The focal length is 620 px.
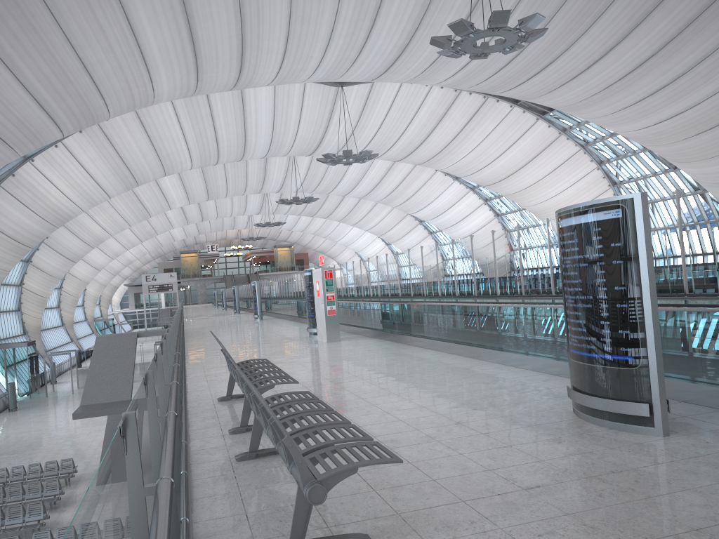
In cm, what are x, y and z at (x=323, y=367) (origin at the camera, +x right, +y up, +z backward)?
(-61, -165, -1049)

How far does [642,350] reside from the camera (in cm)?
482

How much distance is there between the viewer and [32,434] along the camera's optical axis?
32033 millimetres

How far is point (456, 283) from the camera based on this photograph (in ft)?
46.9

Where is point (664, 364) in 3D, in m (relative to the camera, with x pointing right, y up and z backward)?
(3.03, -0.95, -6.19)

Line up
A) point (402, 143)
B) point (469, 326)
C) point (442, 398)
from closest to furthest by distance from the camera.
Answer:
1. point (442, 398)
2. point (469, 326)
3. point (402, 143)

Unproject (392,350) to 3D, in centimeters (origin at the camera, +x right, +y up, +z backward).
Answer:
(65, -159, -1218)

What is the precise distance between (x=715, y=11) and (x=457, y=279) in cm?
2223

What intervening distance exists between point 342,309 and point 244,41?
1337cm

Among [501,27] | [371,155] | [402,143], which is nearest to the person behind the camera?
[501,27]

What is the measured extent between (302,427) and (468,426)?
2.08m

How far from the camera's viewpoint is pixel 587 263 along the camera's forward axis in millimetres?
5201

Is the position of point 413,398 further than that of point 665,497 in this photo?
Yes

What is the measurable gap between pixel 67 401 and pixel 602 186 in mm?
42426

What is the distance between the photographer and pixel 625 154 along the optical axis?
45049mm

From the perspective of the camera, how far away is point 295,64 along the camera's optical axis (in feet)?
94.2

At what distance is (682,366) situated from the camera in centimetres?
597

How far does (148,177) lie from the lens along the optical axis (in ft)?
146

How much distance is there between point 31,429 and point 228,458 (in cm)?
3322

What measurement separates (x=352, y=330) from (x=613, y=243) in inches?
496

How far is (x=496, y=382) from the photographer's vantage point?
767 cm

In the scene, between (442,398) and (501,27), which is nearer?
(442,398)
